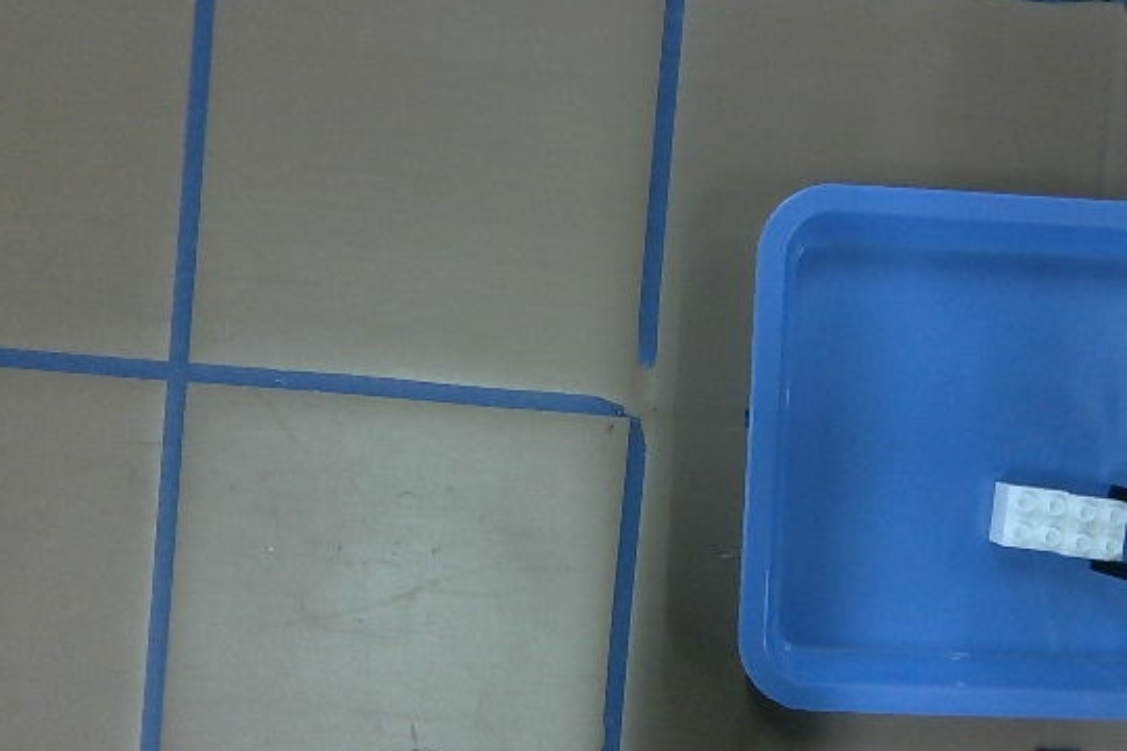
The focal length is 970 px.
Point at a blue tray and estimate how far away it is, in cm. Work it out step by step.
Pixel: (954, 343)
Endpoints: (1018, 713), (1046, 199)
Size in pixels = √((1046 − 1018)² + (713 − 199)²) = 515 px
Physical size ≈ 26.5 cm
Depth = focal length × physical size ÷ size in pixels = 970 × 26.5 ÷ 515 = 49.9 cm
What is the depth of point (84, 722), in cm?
50.6
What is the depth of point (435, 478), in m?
0.509
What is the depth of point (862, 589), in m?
0.520
